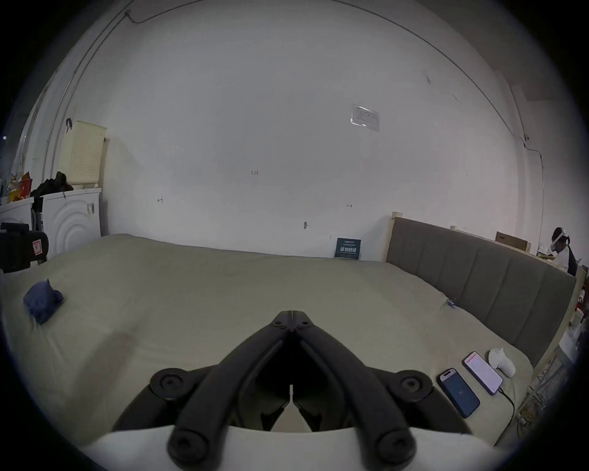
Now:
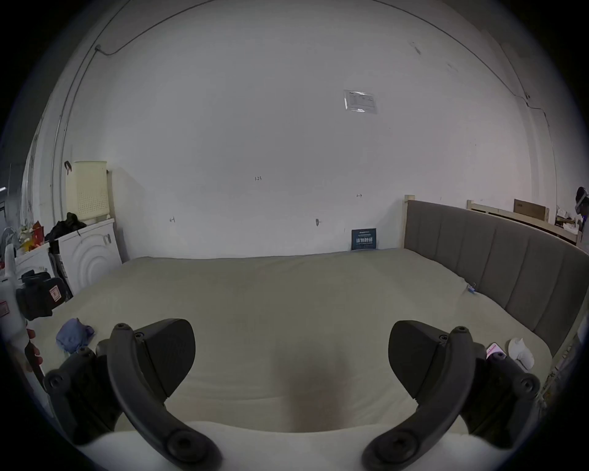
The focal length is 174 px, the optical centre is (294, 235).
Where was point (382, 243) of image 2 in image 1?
[364, 255]
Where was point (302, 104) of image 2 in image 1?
[310, 109]
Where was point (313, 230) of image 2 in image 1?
[299, 233]
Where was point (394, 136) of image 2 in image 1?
[390, 155]
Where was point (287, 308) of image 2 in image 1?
[269, 302]
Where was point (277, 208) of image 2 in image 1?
[268, 205]
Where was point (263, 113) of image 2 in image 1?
[272, 111]
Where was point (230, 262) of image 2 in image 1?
[212, 252]
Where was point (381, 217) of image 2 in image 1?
[367, 230]
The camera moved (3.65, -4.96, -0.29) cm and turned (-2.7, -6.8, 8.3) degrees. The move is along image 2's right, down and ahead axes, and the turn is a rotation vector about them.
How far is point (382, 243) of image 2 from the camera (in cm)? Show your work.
Same point in image 1: (364, 255)
Lens distortion: too large to triangulate
Depth by eye ≈ 109.9 cm
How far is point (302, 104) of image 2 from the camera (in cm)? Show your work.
Same point in image 1: (310, 109)
Lens distortion: too large to triangulate
Depth by eye ≈ 85.8 cm
